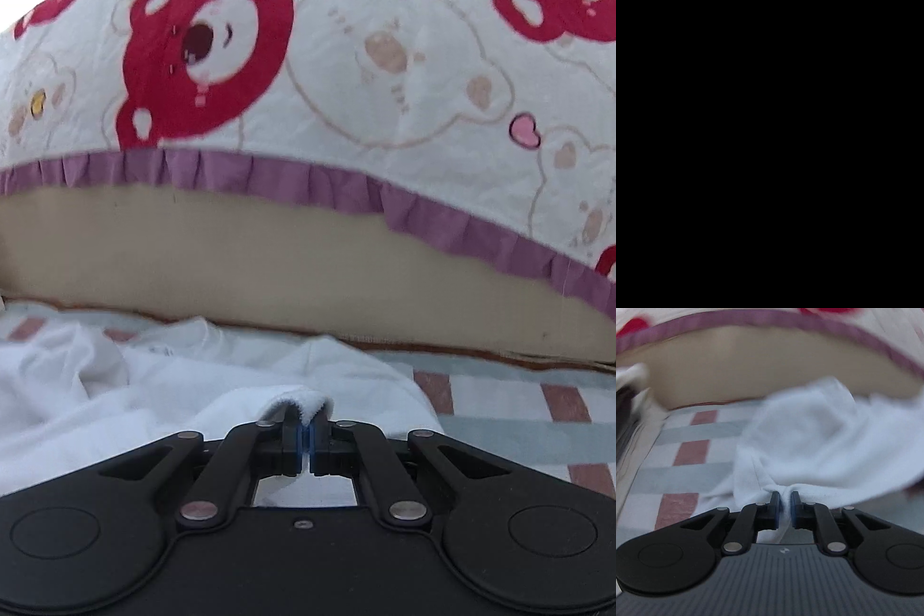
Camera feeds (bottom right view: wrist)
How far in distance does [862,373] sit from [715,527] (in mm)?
488

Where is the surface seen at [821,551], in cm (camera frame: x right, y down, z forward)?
(1.9, 3.5, 6.0)

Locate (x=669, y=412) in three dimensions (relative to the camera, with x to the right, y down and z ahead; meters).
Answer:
(-0.309, -0.150, 0.461)

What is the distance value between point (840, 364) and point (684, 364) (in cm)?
40.1

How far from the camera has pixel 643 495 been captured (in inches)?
10.74

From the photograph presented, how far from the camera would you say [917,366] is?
334mm

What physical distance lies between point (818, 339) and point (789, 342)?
7.1cm

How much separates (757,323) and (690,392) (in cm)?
25.1

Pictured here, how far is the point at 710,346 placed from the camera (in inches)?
13.59

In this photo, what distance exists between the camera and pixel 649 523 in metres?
0.231

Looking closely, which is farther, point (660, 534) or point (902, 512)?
point (902, 512)

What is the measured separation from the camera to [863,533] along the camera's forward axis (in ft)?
0.216

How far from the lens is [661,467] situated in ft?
1.078

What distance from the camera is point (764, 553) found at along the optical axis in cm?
6.1

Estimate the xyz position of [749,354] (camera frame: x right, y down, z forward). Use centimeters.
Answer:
(-5.2, -25.8, 36.6)

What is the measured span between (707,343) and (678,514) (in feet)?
1.251

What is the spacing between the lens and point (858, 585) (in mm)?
39

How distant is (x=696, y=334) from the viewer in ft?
1.056

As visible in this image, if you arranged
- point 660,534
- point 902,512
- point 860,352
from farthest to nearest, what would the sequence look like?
point 860,352 → point 902,512 → point 660,534

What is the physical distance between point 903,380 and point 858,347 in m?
0.185

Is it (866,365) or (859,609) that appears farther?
(866,365)

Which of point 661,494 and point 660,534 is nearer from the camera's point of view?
point 660,534

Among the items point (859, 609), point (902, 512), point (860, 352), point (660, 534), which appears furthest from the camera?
point (860, 352)
